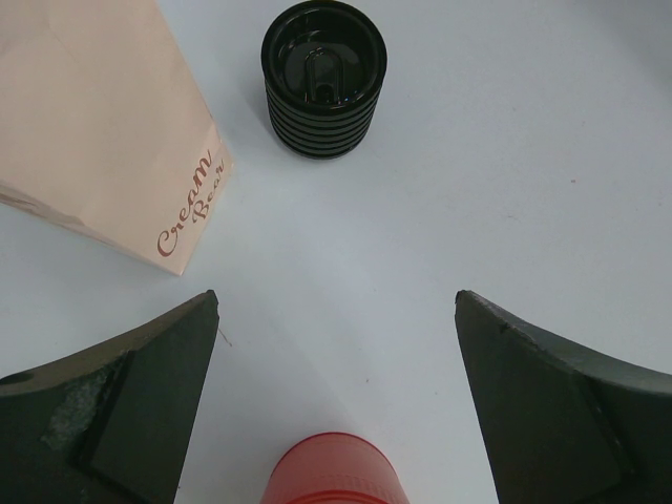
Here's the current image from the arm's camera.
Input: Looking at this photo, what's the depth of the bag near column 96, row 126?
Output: 0.186 m
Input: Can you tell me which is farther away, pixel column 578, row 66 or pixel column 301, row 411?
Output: pixel column 578, row 66
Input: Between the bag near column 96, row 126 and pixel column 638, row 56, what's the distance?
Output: 0.478 m
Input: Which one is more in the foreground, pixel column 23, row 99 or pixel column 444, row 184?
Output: pixel column 23, row 99
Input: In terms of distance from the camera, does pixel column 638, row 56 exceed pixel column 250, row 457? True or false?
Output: true
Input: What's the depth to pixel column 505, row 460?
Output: 0.107 m
